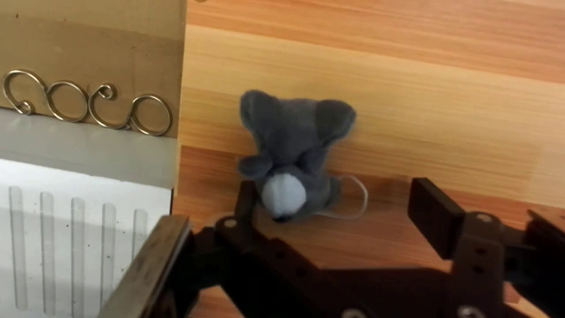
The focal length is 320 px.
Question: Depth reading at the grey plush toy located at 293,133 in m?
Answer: 0.141

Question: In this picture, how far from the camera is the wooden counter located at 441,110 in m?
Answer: 0.157

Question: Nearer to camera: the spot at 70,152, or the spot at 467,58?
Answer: spot at 467,58

